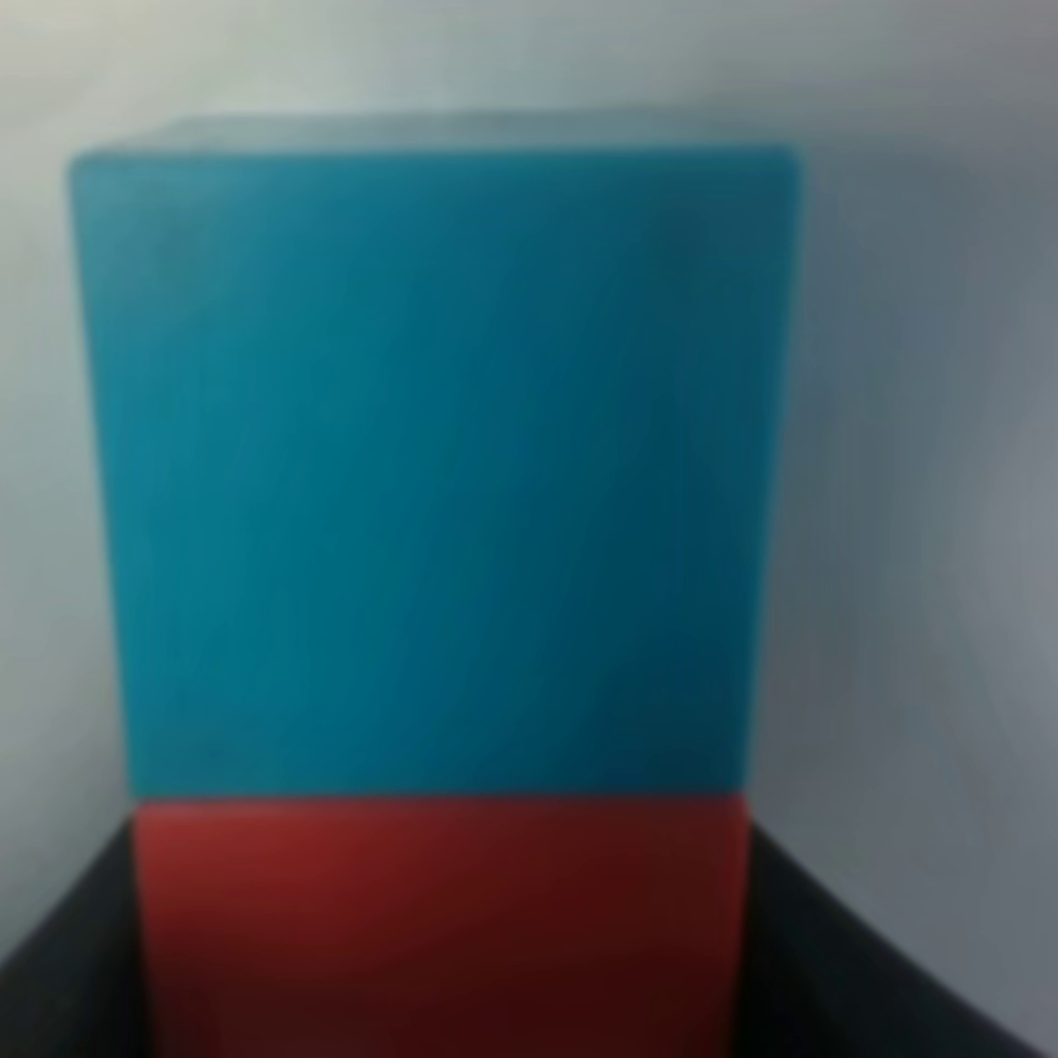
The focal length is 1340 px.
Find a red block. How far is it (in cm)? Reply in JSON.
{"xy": [444, 929], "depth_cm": 10.2}
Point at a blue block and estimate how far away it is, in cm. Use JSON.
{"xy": [433, 463], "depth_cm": 8.8}
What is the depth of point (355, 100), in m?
0.11
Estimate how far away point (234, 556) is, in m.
0.09
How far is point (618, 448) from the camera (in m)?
0.09
